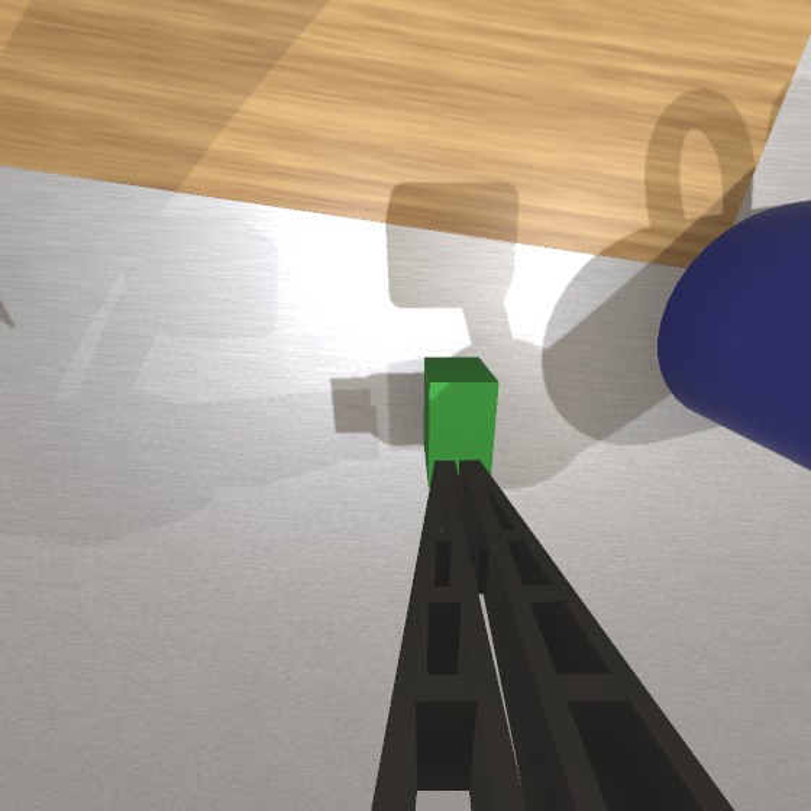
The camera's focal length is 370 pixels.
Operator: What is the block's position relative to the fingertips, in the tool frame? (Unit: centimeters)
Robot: 0.5 cm to the right; 0.1 cm up; 3.6 cm forward
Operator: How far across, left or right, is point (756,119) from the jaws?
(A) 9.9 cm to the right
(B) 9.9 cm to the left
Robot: A
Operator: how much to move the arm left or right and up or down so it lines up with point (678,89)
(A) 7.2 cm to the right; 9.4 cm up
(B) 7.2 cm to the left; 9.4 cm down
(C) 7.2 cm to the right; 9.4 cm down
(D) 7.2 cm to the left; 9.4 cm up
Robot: A
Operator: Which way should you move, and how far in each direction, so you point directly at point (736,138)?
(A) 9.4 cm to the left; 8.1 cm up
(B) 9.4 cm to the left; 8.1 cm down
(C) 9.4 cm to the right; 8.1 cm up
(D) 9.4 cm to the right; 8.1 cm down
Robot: C
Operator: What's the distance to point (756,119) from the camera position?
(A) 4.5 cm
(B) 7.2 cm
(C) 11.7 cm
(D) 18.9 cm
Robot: C
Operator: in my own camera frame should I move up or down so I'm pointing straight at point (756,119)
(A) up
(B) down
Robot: A
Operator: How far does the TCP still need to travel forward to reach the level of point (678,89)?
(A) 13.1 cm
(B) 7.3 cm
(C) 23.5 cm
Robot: B
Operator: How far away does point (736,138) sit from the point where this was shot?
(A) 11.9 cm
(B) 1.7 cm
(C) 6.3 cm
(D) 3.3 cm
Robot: A
